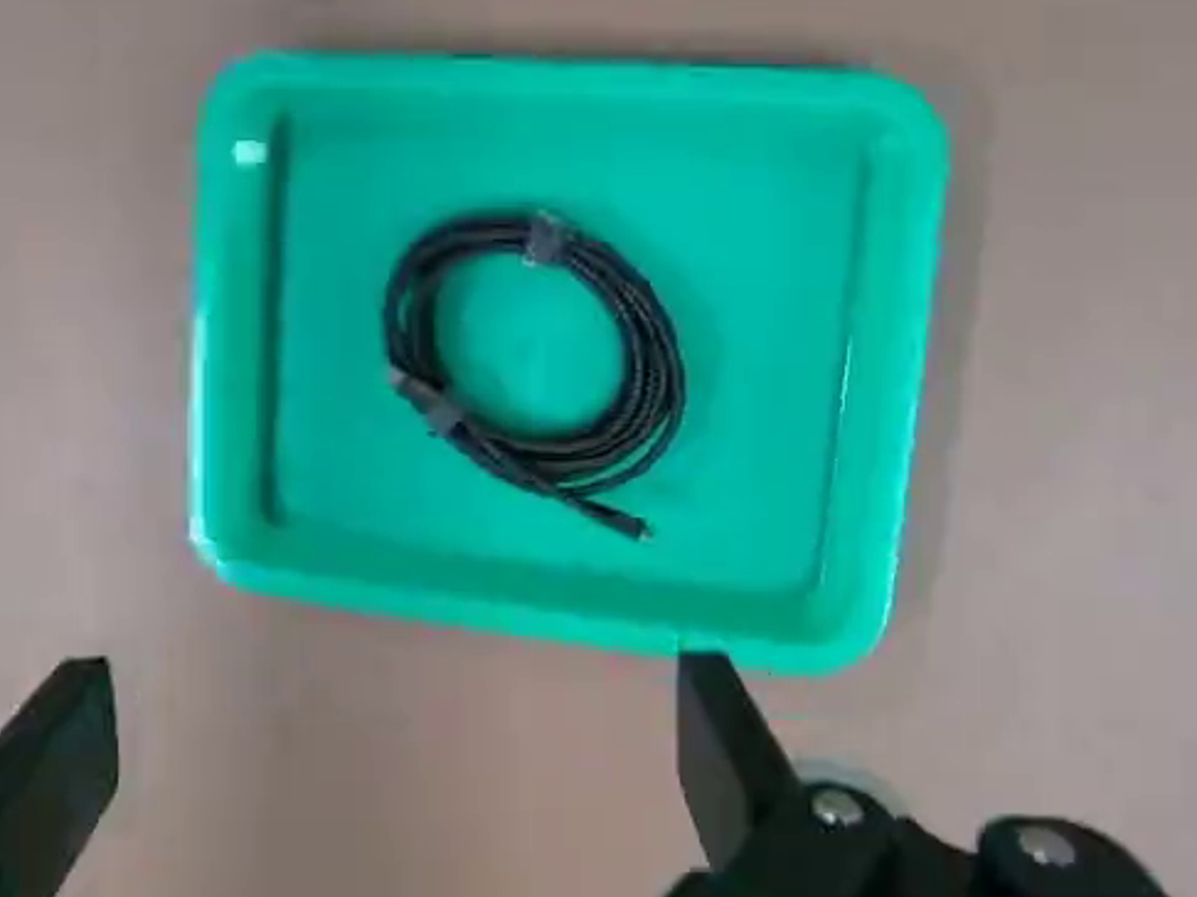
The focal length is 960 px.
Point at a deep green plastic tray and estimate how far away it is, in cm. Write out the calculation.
Location: (777, 543)
Edge pixels: (194, 299), (921, 383)
Size in the image = √((921 − 194)² + (383 − 299)²) = 732 px
Physical size ≈ 33.6 cm
Distance = focal length × physical size ÷ size in the image = 960 × 33.6 ÷ 732 = 44.1 cm
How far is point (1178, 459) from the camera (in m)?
0.408
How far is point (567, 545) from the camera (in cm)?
47.0
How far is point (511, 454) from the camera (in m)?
0.454
